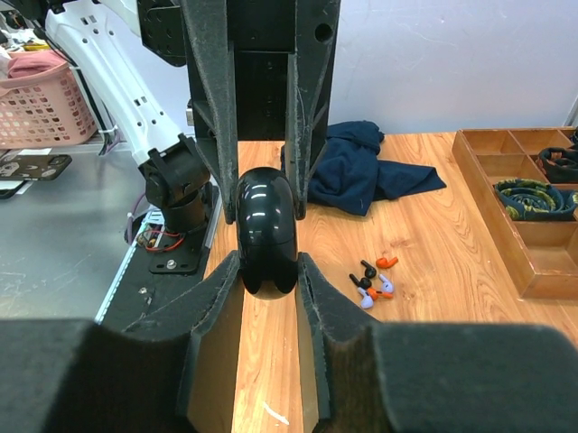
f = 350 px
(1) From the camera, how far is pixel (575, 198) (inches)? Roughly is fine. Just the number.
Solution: 18
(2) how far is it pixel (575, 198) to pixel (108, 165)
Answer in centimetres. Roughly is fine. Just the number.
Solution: 81
